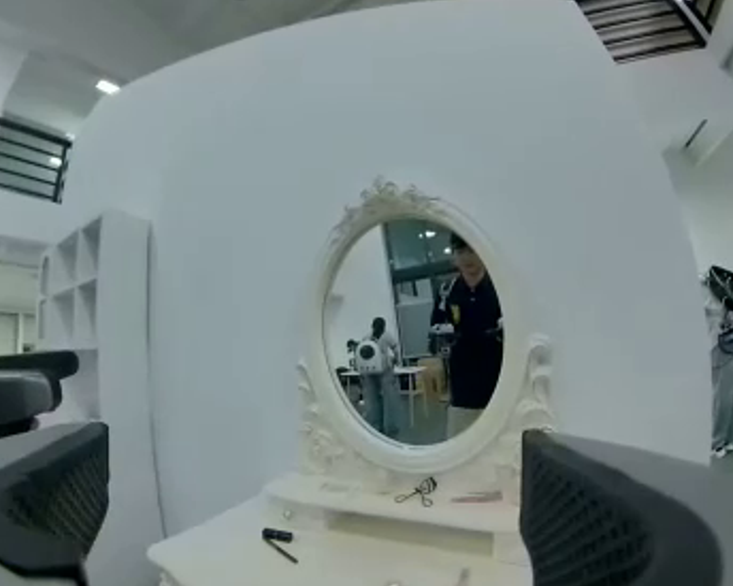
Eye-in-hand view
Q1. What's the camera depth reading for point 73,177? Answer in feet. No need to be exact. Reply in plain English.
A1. About 7 ft from the camera.

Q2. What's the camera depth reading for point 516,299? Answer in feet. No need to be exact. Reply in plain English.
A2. About 2 ft from the camera.

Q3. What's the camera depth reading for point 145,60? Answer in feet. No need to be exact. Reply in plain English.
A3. About 12 ft from the camera.

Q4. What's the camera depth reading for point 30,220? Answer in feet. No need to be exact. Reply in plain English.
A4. About 7 ft from the camera.

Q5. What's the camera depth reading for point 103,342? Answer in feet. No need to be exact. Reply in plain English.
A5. About 4 ft from the camera.

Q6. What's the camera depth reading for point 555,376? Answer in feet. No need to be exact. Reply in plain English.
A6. About 2 ft from the camera.

